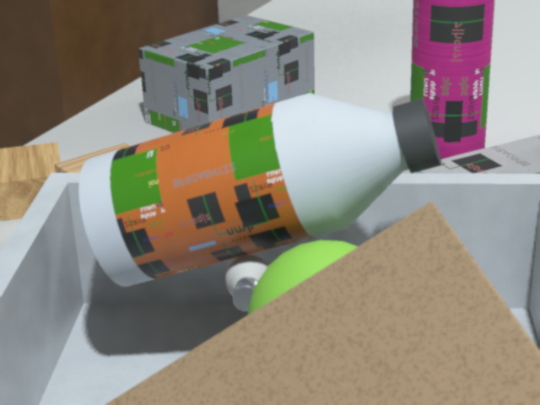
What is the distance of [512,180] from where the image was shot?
0.499 m

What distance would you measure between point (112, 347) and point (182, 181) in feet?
0.402

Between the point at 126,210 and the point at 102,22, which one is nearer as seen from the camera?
the point at 126,210

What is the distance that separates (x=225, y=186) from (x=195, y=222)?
2.1 cm

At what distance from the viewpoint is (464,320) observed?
24.8 centimetres

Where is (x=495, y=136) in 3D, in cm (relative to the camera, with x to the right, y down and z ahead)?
(16.5, -4.8, 74.0)

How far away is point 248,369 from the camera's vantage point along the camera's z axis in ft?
0.887

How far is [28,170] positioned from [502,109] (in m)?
0.367

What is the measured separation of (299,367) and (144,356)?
0.250 m

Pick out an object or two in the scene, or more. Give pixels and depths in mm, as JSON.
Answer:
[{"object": "block", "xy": [24, 176], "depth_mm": 639}, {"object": "box", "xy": [224, 72], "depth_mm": 726}]

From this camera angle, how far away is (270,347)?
272 mm

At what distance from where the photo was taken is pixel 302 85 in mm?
792

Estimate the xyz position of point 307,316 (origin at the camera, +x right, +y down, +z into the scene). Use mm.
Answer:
(10, 31, 272)

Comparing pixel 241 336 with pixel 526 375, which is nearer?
pixel 526 375

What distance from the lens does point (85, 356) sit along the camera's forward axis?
501 mm

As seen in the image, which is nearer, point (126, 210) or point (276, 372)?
point (276, 372)

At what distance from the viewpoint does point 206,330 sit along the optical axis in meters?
0.519

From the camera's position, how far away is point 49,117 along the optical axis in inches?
83.00
